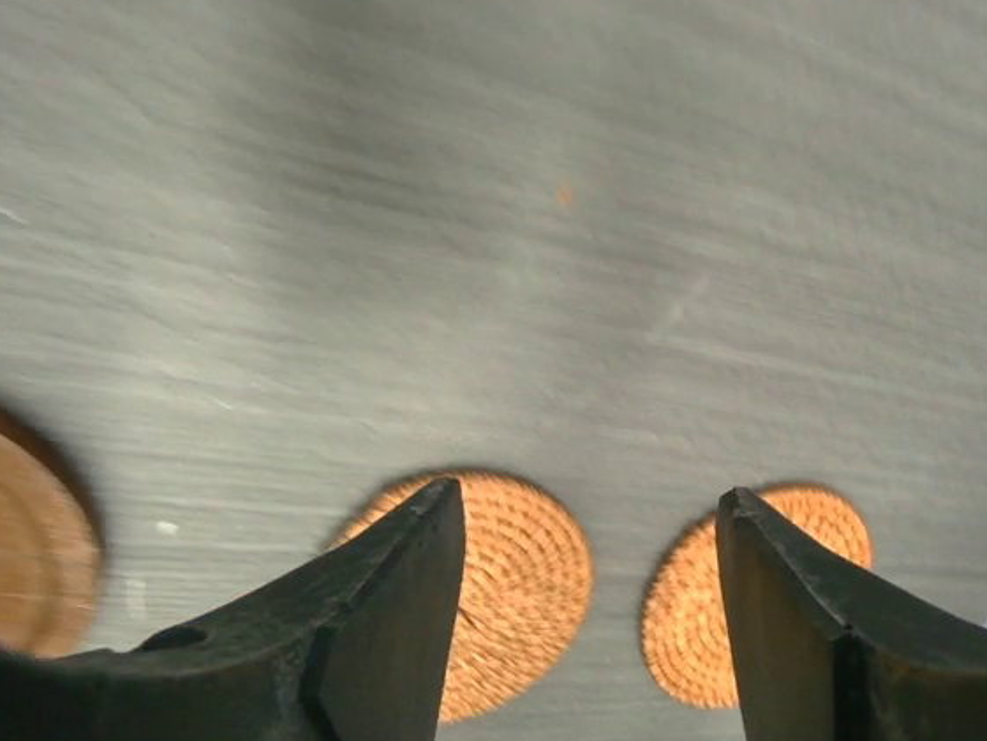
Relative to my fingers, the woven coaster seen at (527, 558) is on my left.
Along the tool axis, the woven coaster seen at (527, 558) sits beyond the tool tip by 5 cm.
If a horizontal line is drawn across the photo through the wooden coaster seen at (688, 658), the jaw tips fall above it.
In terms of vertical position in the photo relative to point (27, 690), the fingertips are further up.
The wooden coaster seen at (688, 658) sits 19 cm from the gripper's fingertips.
